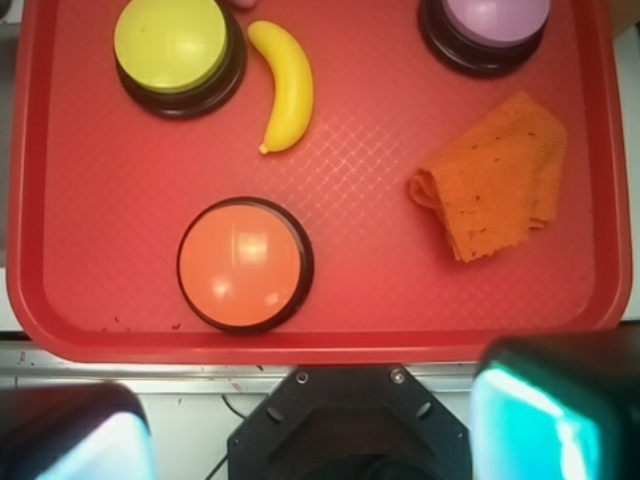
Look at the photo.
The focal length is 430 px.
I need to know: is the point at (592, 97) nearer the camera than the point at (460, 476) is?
no
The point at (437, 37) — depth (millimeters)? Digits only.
291
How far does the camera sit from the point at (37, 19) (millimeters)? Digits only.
286
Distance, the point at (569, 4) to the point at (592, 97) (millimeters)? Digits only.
75
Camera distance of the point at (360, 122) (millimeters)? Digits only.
295
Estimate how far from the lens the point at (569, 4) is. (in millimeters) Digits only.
312
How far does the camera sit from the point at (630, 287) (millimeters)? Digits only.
282
